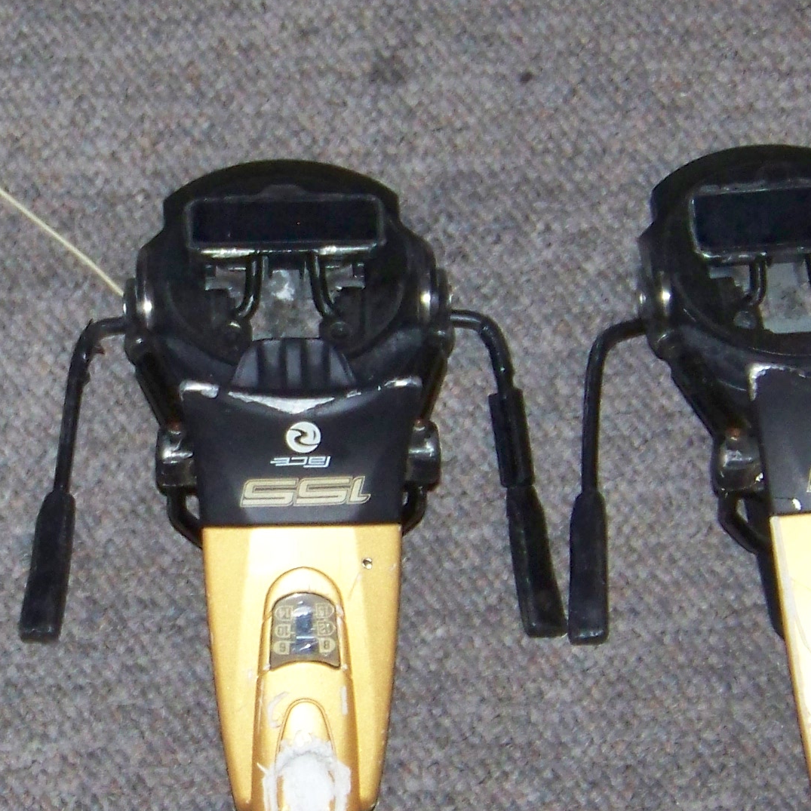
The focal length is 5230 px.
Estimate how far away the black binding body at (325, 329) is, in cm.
140.2
